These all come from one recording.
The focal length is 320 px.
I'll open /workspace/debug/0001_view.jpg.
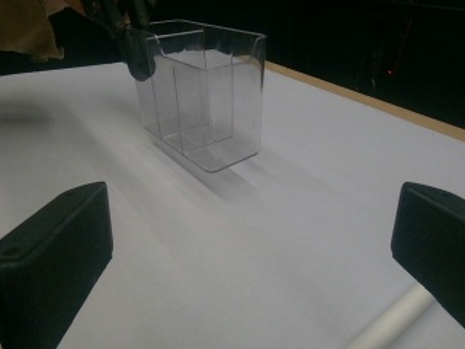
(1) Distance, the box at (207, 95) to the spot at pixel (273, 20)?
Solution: 143.2 centimetres.
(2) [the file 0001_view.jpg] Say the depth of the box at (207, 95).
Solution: 23.4 centimetres.
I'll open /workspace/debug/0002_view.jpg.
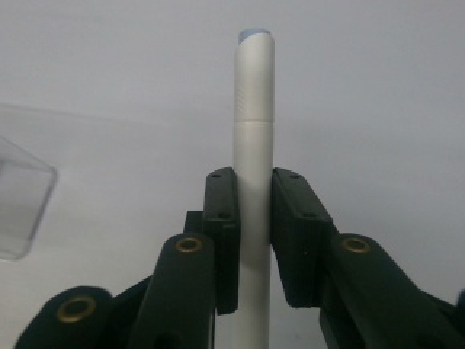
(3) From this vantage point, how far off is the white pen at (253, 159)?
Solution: 8.3 centimetres.
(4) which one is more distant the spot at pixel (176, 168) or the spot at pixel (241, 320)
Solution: The spot at pixel (176, 168).
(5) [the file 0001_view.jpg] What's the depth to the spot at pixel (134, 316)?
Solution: 18.0 centimetres.
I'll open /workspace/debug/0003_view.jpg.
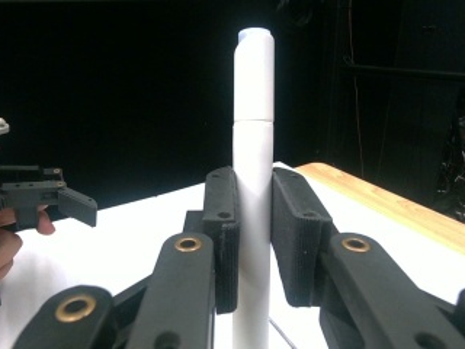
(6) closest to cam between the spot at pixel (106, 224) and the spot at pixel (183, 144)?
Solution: The spot at pixel (106, 224).
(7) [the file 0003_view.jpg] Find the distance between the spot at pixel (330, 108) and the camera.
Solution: 135.2 centimetres.
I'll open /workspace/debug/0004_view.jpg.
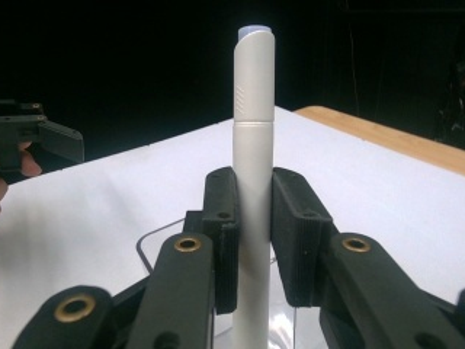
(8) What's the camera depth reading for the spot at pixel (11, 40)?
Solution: 63.3 centimetres.
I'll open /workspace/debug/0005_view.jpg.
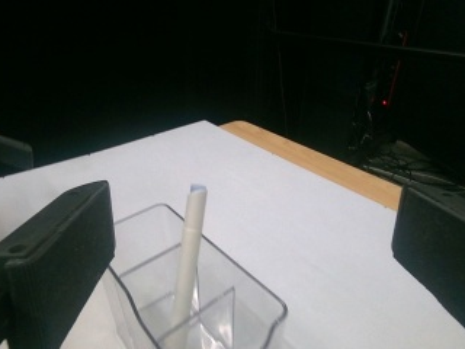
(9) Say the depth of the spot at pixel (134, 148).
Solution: 55.2 centimetres.
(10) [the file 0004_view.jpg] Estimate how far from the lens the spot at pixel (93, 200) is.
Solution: 36.2 centimetres.
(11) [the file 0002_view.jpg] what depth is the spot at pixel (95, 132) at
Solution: 20.7 centimetres.
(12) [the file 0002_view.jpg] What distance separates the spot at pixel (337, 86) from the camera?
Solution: 20.6 centimetres.
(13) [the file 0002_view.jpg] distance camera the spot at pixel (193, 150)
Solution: 19.7 centimetres.
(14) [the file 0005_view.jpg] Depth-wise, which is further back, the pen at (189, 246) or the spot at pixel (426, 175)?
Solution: The spot at pixel (426, 175).
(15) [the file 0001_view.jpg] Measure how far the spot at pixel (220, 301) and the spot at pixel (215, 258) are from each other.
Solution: 3.5 centimetres.
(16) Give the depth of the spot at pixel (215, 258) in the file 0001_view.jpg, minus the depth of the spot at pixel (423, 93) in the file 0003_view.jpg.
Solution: -110.2 centimetres.
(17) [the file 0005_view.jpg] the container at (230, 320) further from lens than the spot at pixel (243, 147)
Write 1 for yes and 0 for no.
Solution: 0
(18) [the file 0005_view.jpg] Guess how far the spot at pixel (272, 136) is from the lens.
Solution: 65.8 centimetres.
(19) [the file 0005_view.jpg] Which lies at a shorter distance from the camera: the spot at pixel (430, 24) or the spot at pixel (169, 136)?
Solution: The spot at pixel (169, 136).
